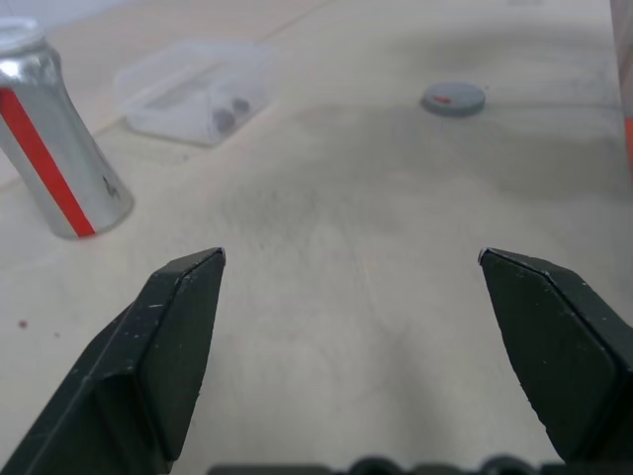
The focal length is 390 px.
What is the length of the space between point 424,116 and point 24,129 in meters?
0.279

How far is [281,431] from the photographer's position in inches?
6.17

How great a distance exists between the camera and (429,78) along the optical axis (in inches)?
14.98

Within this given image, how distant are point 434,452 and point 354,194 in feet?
0.526

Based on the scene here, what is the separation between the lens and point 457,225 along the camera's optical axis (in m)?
0.236

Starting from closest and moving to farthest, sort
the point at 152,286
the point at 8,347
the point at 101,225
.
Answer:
the point at 152,286 < the point at 8,347 < the point at 101,225

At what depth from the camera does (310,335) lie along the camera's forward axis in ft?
0.614

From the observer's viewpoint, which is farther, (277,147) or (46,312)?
(277,147)

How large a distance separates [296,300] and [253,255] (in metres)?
0.041

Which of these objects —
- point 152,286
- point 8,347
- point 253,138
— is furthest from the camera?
point 253,138

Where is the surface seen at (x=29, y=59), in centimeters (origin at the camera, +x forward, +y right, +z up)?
(18.0, -13.5, 8.4)

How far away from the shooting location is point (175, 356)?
0.070 meters

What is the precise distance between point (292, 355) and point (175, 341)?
11.7 centimetres

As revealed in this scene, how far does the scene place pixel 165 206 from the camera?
0.262 metres

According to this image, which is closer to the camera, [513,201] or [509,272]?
[509,272]

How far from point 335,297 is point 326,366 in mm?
39

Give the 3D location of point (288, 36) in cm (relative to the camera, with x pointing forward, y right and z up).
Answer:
(49.2, -3.7, 25.7)

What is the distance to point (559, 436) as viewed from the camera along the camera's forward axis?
7.1 centimetres

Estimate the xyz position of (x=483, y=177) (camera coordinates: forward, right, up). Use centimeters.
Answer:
(26.8, 11.4, 4.2)

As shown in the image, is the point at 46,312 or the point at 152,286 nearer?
the point at 152,286

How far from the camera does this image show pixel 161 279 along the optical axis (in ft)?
0.249

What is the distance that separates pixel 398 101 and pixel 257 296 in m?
0.236

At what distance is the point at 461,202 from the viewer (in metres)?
0.251
